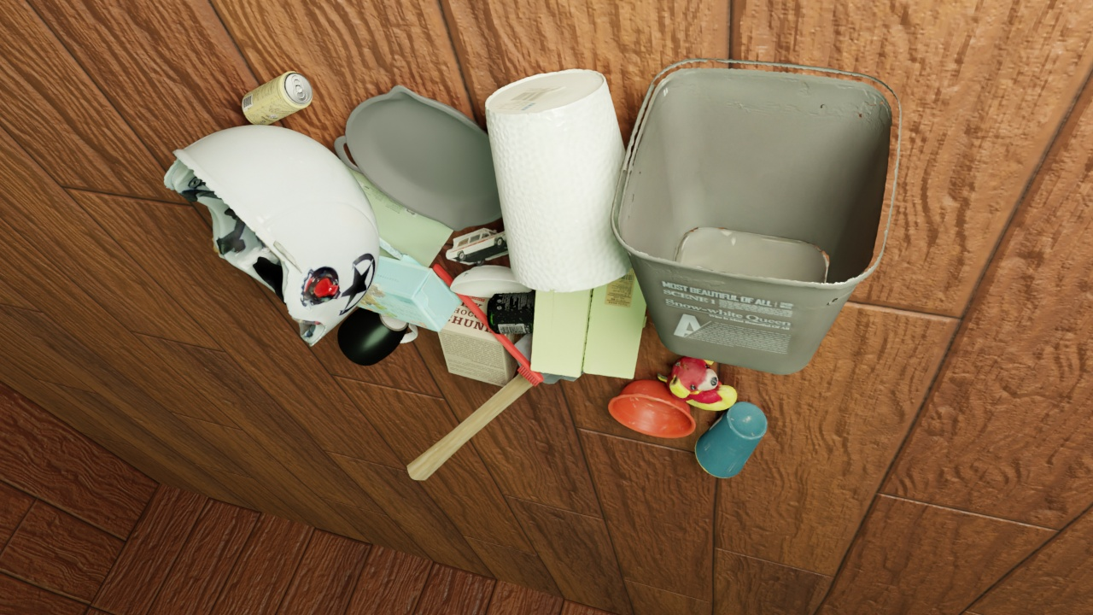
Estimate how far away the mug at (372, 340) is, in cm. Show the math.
Opposite edges: (337, 335), (417, 335)
Real span ~ 12.2 cm
Span in pixels = 417 - 337 = 80 px
Focal length ~ 780 px
Distance = focal length * real span / span in pixels = 780 * 12.2 / 80 = 119.0 cm
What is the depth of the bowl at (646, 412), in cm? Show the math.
Opposite edges: (607, 408), (690, 408)
Real span ~ 12.2 cm
Span in pixels = 690 - 607 = 83 px
Distance = focal length * real span / span in pixels = 780 * 12.2 / 83 = 114.7 cm
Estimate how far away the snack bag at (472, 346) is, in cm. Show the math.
Opposite edges: (446, 322), (505, 384)
Real span ~ 12.5 cm
Span in pixels = sqrt((505 - 446)**2 + (384 - 322)**2) = 86 px
Distance = focal length * real span / span in pixels = 780 * 12.5 / 86 = 113.4 cm
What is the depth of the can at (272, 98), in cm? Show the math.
Opposite edges: (243, 114), (310, 83)
Real span ~ 7.7 cm
Span in pixels = sqrt((310 - 243)**2 + (114 - 83)**2) = 74 px
Distance = focal length * real span / span in pixels = 780 * 7.7 / 74 = 81.2 cm
